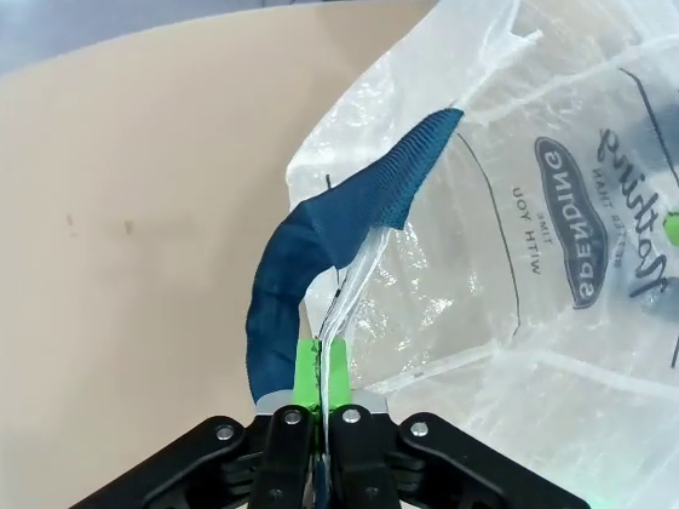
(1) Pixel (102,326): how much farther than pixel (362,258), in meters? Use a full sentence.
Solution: The depth offset of pixel (102,326) relative to pixel (362,258) is 0.225 metres.
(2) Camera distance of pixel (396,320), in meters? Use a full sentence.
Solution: From where the picture was taken, pixel (396,320) is about 0.410 metres away.
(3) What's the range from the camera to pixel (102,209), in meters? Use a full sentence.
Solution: The camera sees pixel (102,209) at a depth of 0.361 metres.
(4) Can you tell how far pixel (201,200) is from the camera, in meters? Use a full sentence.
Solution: Seen from the camera, pixel (201,200) lies at a depth of 0.382 metres.
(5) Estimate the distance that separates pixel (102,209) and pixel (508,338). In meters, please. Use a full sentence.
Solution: Going straight from pixel (102,209) to pixel (508,338) covers 0.398 metres.
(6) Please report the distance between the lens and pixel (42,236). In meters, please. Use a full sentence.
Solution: From the viewpoint of this photo, pixel (42,236) is 0.348 metres away.
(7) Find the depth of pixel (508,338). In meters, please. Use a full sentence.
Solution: Along the camera's viewing axis, pixel (508,338) is 0.388 metres out.
